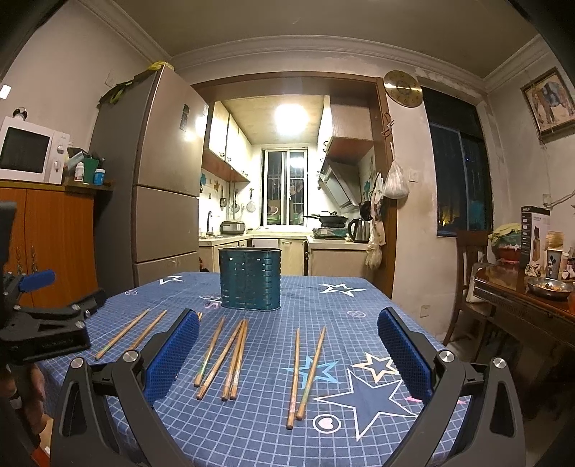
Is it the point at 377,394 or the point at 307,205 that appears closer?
the point at 377,394

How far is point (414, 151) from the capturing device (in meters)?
1.31

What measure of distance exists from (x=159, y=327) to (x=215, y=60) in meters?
2.08

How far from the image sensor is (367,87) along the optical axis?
1.36 meters

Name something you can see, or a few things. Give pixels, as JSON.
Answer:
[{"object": "wooden side table", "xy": [525, 305]}]

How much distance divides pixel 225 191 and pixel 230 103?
4.956 ft

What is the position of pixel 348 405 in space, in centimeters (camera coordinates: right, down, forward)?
(6.7, 17.5, 18.8)

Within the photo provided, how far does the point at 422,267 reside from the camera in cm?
136.3

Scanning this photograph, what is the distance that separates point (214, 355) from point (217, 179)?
315.5 centimetres

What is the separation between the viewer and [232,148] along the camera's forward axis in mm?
2528

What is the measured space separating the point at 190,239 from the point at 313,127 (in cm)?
240.4

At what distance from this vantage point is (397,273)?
4.508 feet

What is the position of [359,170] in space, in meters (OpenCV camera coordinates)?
(0.788, -0.805, 2.218)

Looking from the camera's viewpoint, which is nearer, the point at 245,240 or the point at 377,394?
the point at 377,394

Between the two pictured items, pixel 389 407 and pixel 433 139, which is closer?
pixel 389 407

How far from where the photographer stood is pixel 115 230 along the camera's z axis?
2.730 ft

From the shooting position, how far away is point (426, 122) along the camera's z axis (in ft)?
4.20

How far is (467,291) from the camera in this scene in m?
1.25
